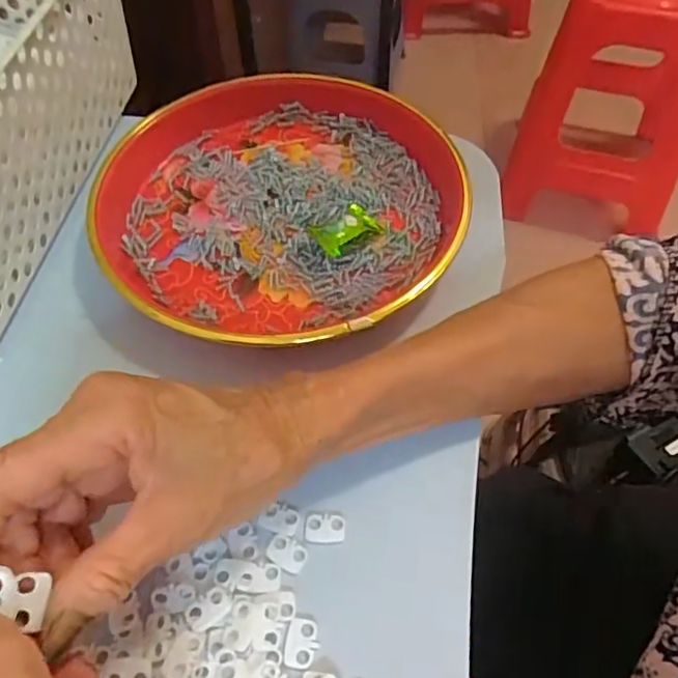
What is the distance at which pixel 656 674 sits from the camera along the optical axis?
325 millimetres

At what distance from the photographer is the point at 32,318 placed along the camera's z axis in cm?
35.1

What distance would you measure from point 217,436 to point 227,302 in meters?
0.141

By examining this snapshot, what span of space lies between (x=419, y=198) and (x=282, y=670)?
27.5cm

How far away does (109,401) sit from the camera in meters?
0.205

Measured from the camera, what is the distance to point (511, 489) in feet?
1.643

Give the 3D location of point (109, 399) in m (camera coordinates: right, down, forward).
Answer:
(-0.078, 0.020, 0.205)

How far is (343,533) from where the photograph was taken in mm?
272

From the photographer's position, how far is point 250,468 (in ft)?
0.720

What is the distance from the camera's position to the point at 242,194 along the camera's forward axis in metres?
0.393

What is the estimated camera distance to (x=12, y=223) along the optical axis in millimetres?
332

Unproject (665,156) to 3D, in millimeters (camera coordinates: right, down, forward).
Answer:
(666, -374, 1242)

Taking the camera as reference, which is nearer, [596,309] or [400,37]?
[596,309]

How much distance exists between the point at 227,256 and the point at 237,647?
0.693ft

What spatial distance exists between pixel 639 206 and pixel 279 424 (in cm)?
138.1

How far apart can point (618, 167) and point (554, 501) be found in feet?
3.390

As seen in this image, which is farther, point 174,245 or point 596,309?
point 174,245

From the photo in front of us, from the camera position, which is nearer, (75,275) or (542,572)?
(75,275)

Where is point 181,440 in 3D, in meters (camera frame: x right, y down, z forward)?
(-0.055, 0.036, 0.215)

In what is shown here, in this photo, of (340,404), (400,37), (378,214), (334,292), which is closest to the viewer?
(340,404)

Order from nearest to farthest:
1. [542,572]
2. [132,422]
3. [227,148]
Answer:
[132,422]
[227,148]
[542,572]

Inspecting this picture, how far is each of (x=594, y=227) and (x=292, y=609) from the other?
1397mm

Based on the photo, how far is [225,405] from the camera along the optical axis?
8.83 inches
